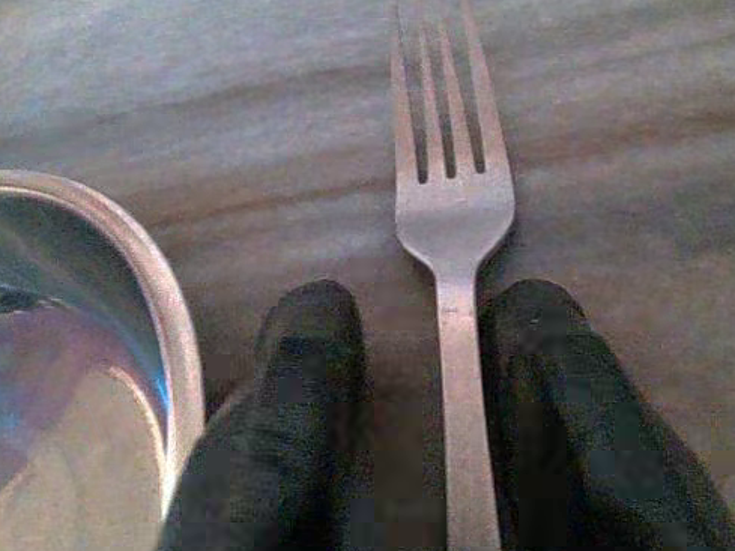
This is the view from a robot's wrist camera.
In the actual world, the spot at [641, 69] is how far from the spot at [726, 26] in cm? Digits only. 1.9
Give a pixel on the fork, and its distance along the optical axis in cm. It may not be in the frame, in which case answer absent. [453, 209], 11.0 cm
